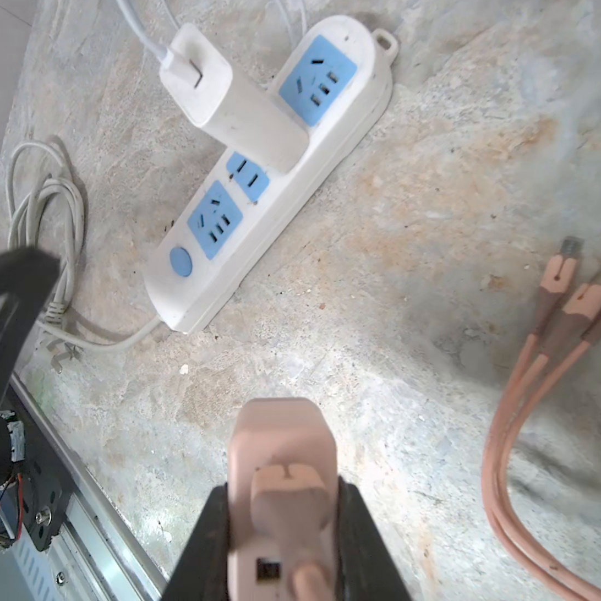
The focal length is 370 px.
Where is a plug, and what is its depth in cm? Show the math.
Pixel: (227, 107)
Opposite edges: (206, 131), (251, 81)
Span in pixels = √((251 - 206)² + (131 - 81)²) = 67 px
Actual span ≈ 2.7 cm
Distance from the camera = focal length × actual span / span in pixels = 370 × 2.7 / 67 = 14.9 cm
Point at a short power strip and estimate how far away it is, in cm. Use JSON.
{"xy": [330, 83], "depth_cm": 18.7}
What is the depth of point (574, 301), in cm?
15.0
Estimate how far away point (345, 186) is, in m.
0.211
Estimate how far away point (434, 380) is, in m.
0.177
